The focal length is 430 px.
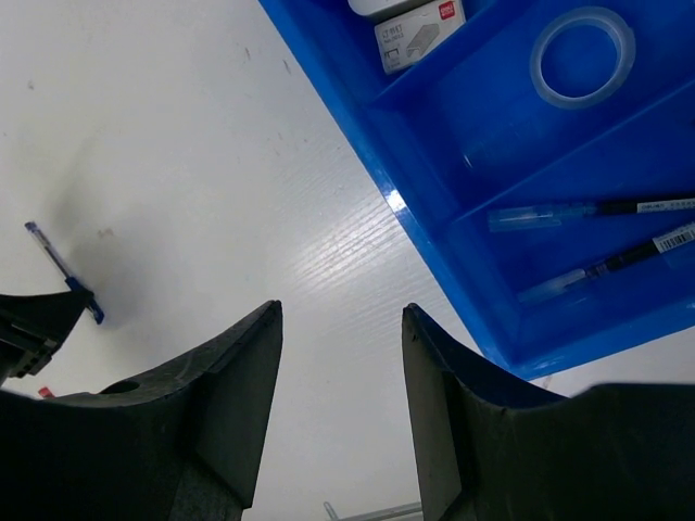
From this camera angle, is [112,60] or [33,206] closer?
[112,60]

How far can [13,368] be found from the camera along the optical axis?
408mm

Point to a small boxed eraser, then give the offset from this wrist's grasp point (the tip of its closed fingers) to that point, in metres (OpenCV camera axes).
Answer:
[418, 35], offset (0.043, -0.154, 0.107)

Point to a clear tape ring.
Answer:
(583, 56)

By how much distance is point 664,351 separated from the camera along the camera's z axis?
26.9cm

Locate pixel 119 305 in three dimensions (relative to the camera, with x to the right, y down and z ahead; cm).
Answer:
(-26.8, 5.4, 47.8)

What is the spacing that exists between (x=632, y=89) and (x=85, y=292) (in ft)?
1.776

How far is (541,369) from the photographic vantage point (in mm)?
217

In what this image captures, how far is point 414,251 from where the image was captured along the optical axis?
0.318 metres

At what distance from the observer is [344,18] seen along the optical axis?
0.271m

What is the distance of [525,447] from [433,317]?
11.15 inches

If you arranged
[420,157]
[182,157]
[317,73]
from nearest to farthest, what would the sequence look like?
[317,73], [420,157], [182,157]

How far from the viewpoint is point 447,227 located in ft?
0.824

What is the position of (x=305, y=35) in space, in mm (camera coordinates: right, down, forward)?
(-27, -116, 222)

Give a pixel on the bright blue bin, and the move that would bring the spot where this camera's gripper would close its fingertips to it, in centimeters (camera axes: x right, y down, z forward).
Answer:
[337, 76], offset (-0.5, -11.6, 7.8)

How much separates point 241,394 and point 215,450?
18mm

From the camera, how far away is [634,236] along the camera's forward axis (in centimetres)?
25.4

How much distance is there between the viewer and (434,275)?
0.743ft

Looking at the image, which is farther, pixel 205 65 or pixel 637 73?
pixel 205 65

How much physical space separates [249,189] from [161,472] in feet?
1.053
